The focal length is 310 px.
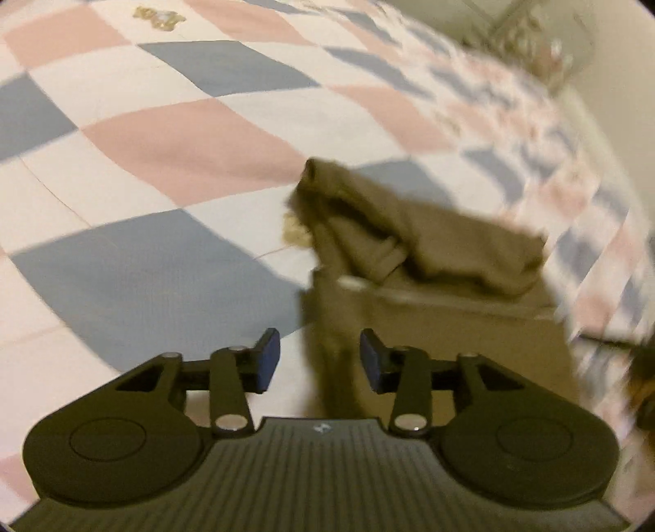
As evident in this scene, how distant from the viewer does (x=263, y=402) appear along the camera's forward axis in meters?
0.174

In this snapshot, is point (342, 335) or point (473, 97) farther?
point (473, 97)

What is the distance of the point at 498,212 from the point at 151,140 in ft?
1.578

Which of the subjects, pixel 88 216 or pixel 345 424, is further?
pixel 88 216

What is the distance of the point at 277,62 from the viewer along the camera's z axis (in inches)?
13.16

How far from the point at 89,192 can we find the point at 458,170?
1.512 feet

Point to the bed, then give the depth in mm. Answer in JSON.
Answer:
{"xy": [163, 135], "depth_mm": 233}

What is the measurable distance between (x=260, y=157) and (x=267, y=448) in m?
0.258

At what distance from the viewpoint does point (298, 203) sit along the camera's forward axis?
26.5 cm

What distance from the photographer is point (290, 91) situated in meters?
0.318

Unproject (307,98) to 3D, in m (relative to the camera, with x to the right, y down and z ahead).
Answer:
(-0.017, -0.194, 0.323)

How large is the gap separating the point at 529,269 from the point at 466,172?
18.6 centimetres

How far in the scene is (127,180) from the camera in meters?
0.204

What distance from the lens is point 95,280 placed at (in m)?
0.159

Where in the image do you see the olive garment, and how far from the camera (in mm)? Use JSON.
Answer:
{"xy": [414, 245], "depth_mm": 250}

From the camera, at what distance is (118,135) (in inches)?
8.37

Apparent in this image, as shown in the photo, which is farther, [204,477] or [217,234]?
[217,234]

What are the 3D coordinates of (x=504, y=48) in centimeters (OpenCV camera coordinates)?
(120.2, -141.8, 135.7)

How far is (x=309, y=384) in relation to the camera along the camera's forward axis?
18.8 centimetres
